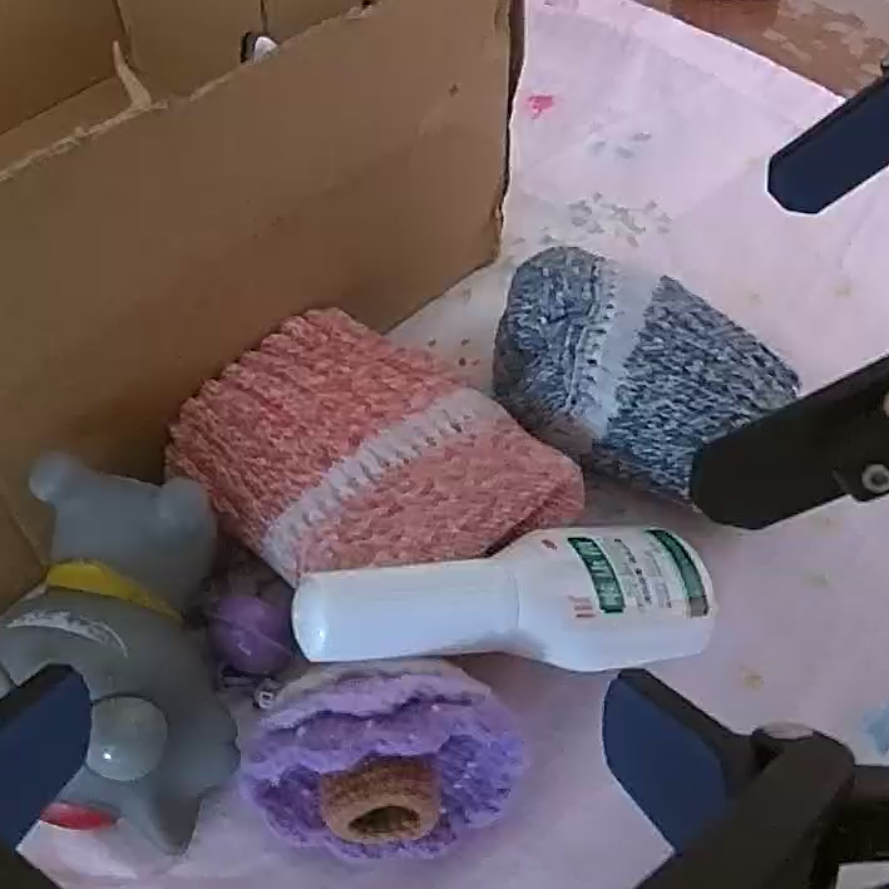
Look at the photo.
Q: Starting your eye at the pink knitted roll seen at (330, 444) in the image and moving it to the grey toy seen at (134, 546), does your gaze move left or right?
A: Left
Q: Seen from the camera, does reaching the pink knitted roll seen at (330, 444) from its left put the hand between the grey toy and the pink knitted roll seen at (330, 444)?
A: Yes
Q: If the photo is revealed on screen with an upward wipe, which of the grey toy or the purple knitted roll seen at (344, 715) shows up first?
A: The purple knitted roll
Q: Compared with the purple knitted roll seen at (344, 715), does the grey toy have more room between it and the photo's bottom edge?
A: Yes
